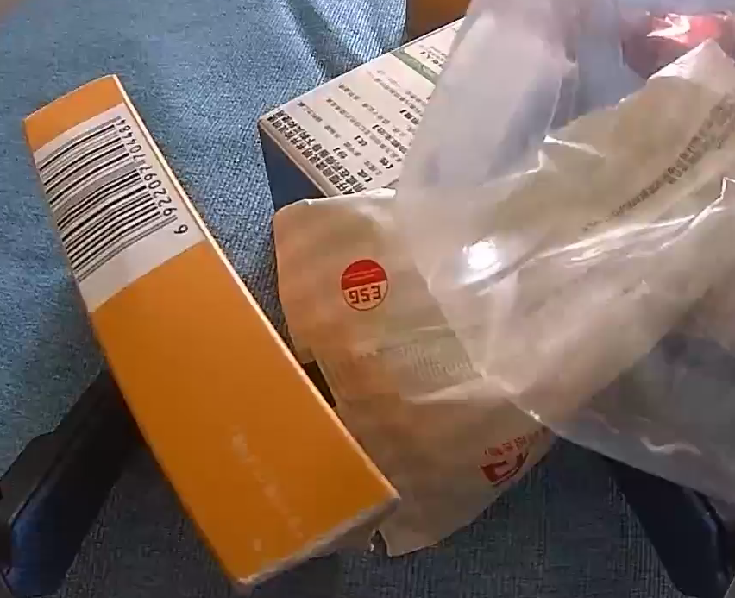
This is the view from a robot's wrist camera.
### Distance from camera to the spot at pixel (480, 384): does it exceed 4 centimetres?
yes

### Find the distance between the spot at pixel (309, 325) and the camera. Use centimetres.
approximately 10 centimetres

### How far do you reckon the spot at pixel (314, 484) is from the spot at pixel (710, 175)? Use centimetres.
approximately 8 centimetres

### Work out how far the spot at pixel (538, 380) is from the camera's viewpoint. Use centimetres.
approximately 8 centimetres

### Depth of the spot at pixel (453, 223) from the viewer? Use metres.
approximately 0.09 metres

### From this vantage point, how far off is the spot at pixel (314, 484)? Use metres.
approximately 0.06 metres

